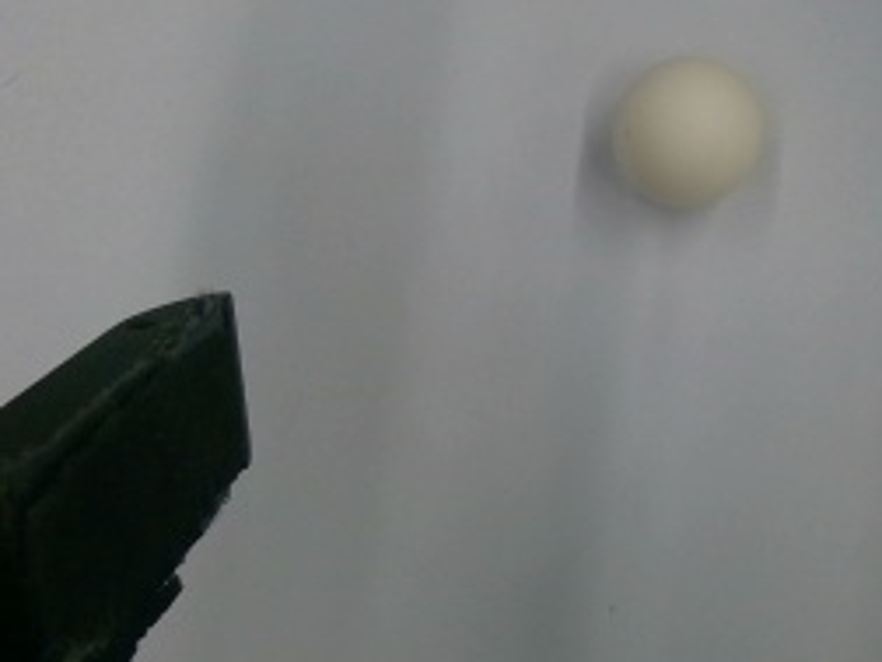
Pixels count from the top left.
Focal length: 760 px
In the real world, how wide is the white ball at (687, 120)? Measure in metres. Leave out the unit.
0.038
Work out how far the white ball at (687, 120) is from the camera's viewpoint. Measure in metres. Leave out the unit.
0.191
